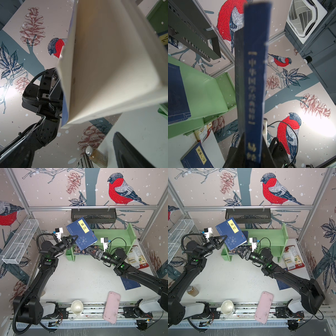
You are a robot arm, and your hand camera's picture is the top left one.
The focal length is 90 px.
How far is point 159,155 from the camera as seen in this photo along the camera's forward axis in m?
0.372

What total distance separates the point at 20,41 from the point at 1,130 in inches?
22.01

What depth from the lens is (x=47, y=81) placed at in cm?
20.8

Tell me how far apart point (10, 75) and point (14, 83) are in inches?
2.17

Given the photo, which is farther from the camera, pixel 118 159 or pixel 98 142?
pixel 98 142

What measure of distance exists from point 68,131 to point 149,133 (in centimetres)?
46.2

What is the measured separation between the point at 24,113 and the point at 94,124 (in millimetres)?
494

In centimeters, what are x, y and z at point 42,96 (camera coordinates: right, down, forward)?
(-8.9, 2.6, 19.5)

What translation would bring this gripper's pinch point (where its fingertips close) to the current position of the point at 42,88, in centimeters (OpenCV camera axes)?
(-8.2, -4.1, 10.8)

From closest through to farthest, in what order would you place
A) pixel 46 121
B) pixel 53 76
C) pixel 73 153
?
pixel 53 76 < pixel 46 121 < pixel 73 153

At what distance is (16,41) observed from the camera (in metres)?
0.575

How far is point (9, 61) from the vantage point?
1.871 feet

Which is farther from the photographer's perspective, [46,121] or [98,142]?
[98,142]

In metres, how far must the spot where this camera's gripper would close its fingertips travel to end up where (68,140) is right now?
0.660

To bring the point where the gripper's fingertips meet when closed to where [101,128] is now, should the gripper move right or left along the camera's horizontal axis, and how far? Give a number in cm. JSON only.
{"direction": "right", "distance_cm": 13.1}

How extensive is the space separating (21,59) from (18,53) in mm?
44

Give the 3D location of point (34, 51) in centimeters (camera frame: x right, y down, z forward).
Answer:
(-33.7, -20.2, 60.1)

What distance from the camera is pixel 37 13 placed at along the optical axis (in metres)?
0.594

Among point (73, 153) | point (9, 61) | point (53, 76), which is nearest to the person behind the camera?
point (53, 76)

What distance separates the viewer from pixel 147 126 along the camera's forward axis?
0.473m

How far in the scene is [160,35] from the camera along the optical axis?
23.8cm

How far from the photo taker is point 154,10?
248 mm

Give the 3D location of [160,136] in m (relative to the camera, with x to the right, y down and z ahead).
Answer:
(0.298, 0.195, 0.409)

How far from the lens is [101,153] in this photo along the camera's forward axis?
1.701 feet

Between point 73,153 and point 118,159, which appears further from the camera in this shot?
point 73,153

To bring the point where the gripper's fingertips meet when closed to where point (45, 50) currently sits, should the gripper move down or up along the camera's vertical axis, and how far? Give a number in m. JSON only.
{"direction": "up", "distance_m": 0.263}

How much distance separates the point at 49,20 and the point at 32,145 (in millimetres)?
722
